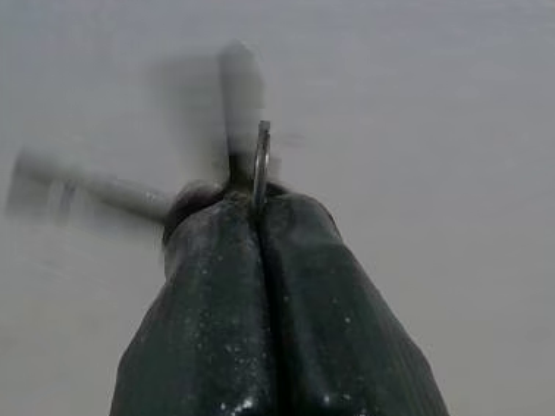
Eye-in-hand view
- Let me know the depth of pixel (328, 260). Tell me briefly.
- Along the camera's viewing axis, pixel (328, 260) is 7.3 cm out.
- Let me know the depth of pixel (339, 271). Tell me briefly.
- Along the camera's viewing axis, pixel (339, 271) is 7.1 cm out.
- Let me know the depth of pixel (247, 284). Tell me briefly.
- Along the camera's viewing axis, pixel (247, 284) is 7.0 cm out.
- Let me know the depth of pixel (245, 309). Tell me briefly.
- Along the camera's viewing axis, pixel (245, 309) is 6.6 cm out.
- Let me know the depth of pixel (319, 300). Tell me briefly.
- Along the camera's viewing axis, pixel (319, 300) is 6.7 cm out.
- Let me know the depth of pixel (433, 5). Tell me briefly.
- Along the camera's viewing axis, pixel (433, 5) is 54.0 cm out.
